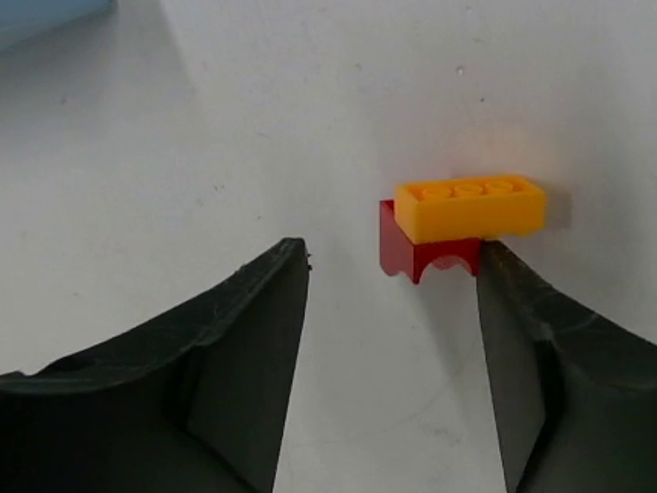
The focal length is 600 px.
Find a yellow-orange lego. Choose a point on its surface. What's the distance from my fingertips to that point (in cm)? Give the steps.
Where the fingertips would meet: pixel (386, 253), depth ~ 14.9 cm
Yellow-orange lego: pixel (478, 205), depth ~ 13.3 cm
Forward = object depth - fingertip depth = 13.3 - 14.9 = -1.6 cm
Right of the fingertips ~ 2.1 cm
Down from the fingertips ~ -1.2 cm
Total distance = sqrt(forward**2 + right**2 + down**2) = sqrt((-1.6)**2 + 2.1**2 + (-1.2)**2) = 2.9 cm
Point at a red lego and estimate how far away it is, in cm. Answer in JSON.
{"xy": [400, 256], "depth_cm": 14.9}
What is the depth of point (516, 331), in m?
0.105
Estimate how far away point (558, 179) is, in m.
0.146
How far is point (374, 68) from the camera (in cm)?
15.5
